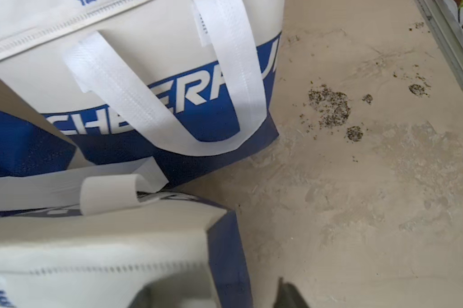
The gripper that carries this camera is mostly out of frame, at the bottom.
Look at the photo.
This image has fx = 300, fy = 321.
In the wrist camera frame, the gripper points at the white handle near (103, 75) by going up.
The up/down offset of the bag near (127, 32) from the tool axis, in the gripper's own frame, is 6 centimeters up.
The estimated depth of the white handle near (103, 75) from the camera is 18 centimeters.
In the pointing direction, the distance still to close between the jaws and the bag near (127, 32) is 13 centimeters.
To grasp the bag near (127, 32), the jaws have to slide left.
